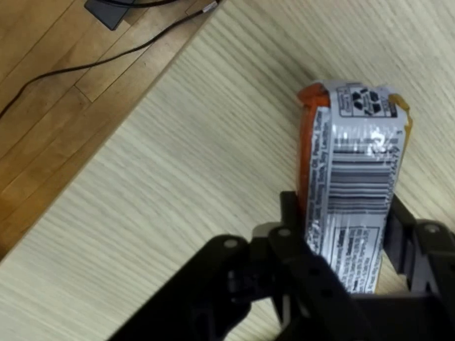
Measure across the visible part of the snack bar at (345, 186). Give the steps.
Real size ≈ 3.7 cm
Opposite edges: (299, 186), (394, 187)
Size in the image = √((394 - 299)² + (187 - 186)²) = 95 px
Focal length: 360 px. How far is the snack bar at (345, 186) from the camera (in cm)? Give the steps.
Depth = focal length × real size / size in the image = 360 × 3.7 / 95 = 14.0 cm
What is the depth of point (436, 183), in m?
0.21
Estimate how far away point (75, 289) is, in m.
0.24
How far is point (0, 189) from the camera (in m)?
1.02
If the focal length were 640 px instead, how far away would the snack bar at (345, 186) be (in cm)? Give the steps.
Depth = focal length × real size / size in the image = 640 × 3.7 / 95 = 24.9 cm
